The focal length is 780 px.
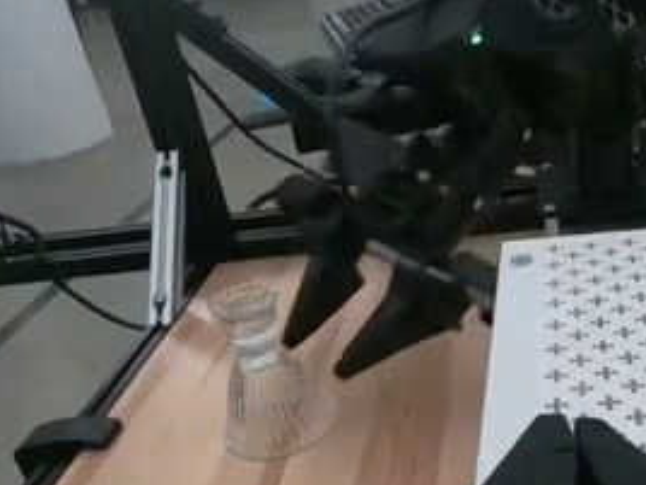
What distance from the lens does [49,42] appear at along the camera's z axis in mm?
3933

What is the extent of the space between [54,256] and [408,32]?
0.454 metres

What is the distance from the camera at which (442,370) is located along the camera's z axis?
1.605 ft

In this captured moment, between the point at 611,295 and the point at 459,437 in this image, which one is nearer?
the point at 611,295

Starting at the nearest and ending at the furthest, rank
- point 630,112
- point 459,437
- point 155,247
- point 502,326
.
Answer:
point 502,326 < point 459,437 < point 630,112 < point 155,247

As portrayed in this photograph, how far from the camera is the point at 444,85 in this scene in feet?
1.495

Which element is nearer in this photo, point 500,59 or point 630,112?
point 500,59

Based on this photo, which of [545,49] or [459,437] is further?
[545,49]

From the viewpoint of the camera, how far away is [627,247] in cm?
30.2

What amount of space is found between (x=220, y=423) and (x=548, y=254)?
0.860 ft

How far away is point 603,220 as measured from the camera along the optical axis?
0.623 meters

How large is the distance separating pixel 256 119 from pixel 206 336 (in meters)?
0.288

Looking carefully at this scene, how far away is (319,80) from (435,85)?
0.521m

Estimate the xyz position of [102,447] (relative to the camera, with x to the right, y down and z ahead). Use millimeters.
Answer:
(-130, 125, 501)

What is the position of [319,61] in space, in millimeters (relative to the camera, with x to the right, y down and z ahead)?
(1, -218, 1000)

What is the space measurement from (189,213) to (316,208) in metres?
0.233

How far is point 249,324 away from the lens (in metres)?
0.453

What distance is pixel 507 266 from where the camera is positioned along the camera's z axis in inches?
12.14

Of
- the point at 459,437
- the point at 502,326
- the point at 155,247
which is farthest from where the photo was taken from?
the point at 155,247

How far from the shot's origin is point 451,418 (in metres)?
0.442

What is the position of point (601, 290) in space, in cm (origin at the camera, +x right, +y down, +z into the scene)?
(10.3, 1.7, 27.7)

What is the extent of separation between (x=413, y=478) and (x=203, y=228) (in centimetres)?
37.4

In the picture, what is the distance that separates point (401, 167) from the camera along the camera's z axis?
1.502 ft
